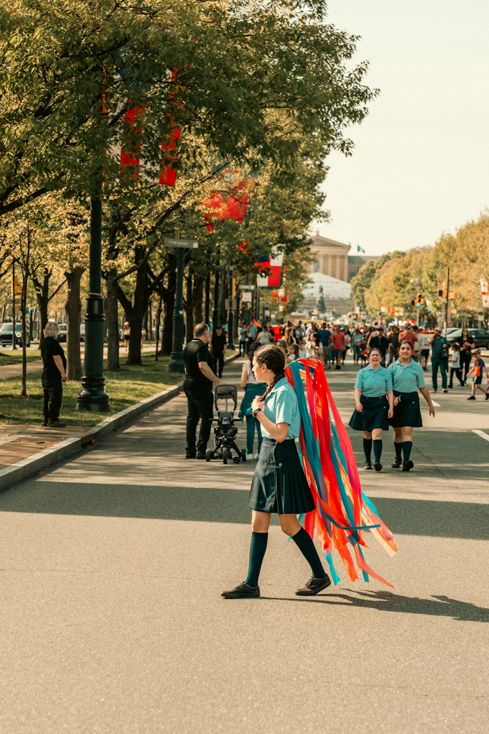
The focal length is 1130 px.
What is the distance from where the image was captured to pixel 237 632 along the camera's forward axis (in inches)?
240

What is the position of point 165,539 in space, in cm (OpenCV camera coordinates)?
(-63, 138, 905)

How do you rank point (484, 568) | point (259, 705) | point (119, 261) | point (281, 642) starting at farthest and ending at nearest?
point (119, 261), point (484, 568), point (281, 642), point (259, 705)

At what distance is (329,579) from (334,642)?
1258mm

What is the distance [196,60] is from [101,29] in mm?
1407

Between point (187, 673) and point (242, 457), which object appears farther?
point (242, 457)

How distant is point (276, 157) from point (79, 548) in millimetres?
12197

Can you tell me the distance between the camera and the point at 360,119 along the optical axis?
20.7 metres

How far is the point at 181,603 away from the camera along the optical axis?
6808 millimetres

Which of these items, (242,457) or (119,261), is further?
(119,261)

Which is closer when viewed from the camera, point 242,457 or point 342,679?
point 342,679

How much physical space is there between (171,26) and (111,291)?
62.1ft

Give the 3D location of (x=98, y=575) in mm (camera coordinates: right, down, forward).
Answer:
(-979, 1405, 7618)

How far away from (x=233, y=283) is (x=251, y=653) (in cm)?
5962

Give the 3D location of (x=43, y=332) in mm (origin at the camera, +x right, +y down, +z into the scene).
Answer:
(-3219, -550, 18129)

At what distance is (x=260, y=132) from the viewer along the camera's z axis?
18293 mm

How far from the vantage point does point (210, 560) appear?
26.8 feet

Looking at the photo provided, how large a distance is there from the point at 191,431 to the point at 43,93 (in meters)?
5.35

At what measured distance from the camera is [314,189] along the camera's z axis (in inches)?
1833

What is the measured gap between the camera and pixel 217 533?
9324mm

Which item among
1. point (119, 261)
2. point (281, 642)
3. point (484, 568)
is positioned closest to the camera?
point (281, 642)

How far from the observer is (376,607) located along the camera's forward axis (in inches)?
267

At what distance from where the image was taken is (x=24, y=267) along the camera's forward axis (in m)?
22.9
